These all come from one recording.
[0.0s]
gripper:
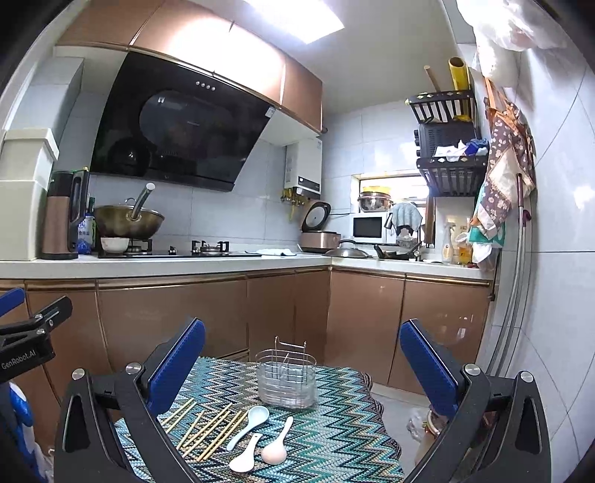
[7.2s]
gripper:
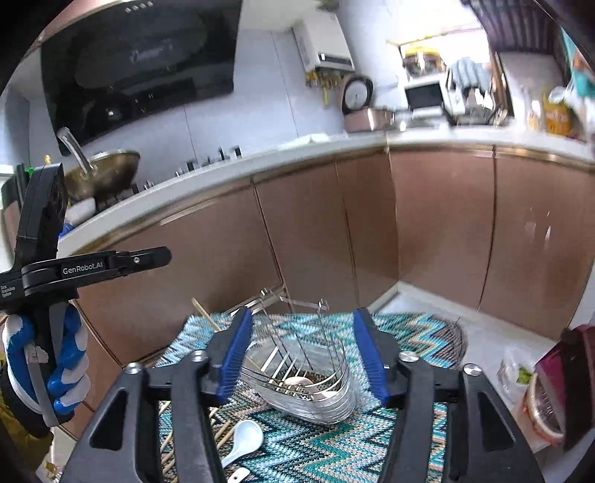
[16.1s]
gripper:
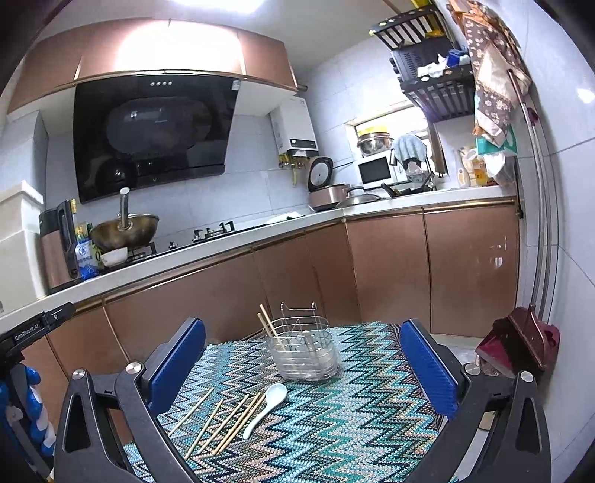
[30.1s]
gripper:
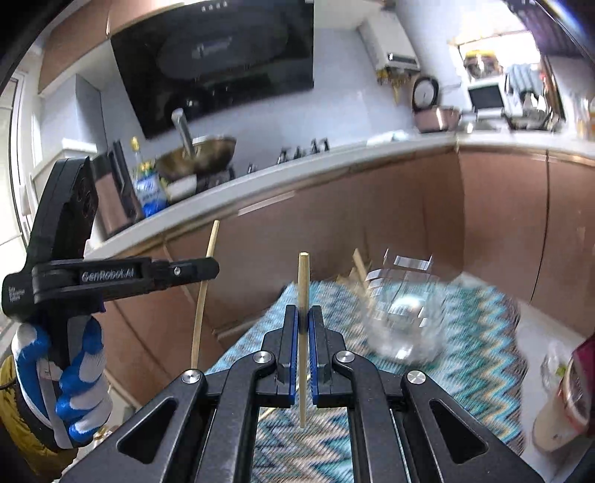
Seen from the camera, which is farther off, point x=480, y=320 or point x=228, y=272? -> Point x=228, y=272.
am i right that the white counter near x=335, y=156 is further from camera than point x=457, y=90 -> No.
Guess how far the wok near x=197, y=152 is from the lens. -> Approx. 608 millimeters.
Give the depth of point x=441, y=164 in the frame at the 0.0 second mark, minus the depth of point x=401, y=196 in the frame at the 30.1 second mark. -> 167 millimeters.
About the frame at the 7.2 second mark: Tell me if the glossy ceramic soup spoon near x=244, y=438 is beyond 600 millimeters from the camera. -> No.
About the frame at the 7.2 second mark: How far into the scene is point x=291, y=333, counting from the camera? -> Approx. 418 millimeters.
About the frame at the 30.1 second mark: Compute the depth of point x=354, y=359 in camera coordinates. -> Approx. 74 millimeters.
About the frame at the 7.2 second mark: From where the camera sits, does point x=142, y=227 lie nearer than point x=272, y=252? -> Yes.
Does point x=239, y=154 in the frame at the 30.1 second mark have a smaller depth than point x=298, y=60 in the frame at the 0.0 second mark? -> Yes.
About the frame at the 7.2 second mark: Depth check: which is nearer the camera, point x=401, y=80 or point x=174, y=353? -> Point x=174, y=353.
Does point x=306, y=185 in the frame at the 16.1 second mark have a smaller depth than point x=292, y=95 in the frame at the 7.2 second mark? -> No.
